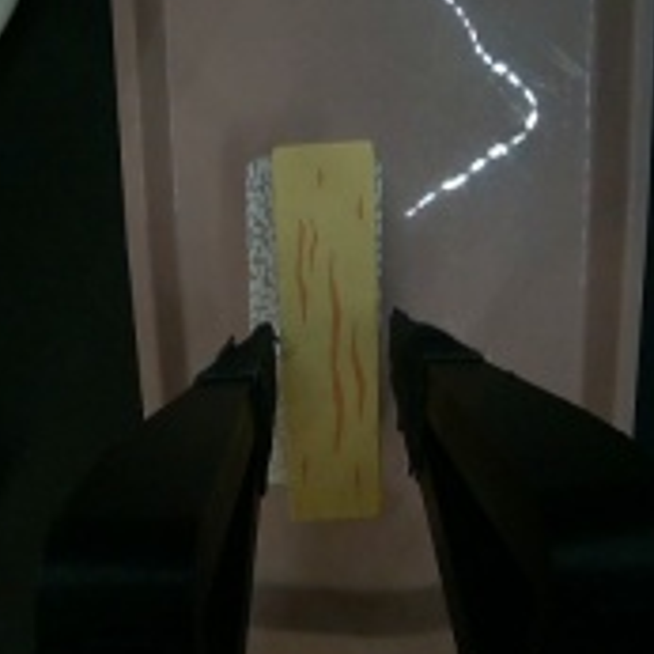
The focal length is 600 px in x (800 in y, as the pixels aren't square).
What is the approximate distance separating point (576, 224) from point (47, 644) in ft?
0.595

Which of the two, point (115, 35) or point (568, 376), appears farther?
point (568, 376)

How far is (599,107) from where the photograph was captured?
192mm

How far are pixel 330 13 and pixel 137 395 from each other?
0.117 m

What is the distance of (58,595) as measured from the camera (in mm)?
71

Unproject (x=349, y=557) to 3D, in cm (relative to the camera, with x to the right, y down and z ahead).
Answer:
(0.8, 6.2, 21.7)

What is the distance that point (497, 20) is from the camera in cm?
18.9

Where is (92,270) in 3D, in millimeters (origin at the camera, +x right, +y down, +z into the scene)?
(-80, -14, 199)

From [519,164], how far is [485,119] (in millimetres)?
16

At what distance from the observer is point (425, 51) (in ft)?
0.622

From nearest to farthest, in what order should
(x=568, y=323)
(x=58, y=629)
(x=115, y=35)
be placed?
(x=58, y=629) → (x=115, y=35) → (x=568, y=323)

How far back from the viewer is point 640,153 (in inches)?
7.38

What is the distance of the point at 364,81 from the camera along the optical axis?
19.1 centimetres

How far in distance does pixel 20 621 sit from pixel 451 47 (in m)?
0.216

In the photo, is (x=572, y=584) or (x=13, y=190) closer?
(x=572, y=584)

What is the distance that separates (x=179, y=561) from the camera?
0.072 meters

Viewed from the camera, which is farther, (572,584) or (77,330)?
(77,330)

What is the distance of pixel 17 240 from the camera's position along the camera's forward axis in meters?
0.197

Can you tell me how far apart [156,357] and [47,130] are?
6.8 centimetres

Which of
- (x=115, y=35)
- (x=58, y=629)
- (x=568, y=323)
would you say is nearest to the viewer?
(x=58, y=629)

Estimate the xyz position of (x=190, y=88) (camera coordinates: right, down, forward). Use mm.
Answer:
(-45, -59, 190)

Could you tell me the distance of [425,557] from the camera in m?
0.218

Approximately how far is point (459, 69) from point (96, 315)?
0.136m
